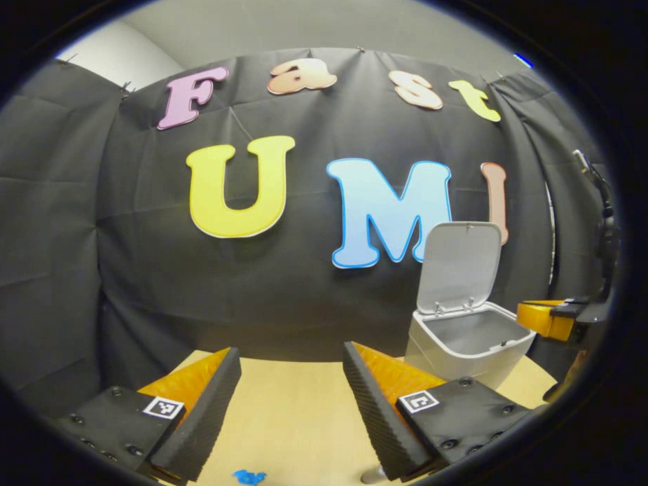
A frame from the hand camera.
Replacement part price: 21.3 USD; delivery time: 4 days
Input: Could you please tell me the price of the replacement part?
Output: 21.3 USD
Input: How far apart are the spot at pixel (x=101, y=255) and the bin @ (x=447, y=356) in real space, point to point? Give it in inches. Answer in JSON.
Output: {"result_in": 43.4}
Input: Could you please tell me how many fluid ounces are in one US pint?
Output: There are 16 US fluid ounces in one US pint.
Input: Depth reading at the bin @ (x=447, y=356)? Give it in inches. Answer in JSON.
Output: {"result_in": 9.8}
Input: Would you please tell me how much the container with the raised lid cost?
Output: I'm sorry, but the photo can't show what the container cost.
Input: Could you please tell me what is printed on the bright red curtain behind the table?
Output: The curtain is actually black, and it has colorful letters on it rather than a print I can make out.
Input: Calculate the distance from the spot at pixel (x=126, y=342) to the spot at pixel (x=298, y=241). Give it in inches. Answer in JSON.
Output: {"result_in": 33.8}
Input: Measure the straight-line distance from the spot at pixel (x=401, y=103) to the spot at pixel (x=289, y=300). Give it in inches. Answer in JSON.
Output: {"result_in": 31.0}
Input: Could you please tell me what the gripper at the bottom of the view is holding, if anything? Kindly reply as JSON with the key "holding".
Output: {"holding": null}
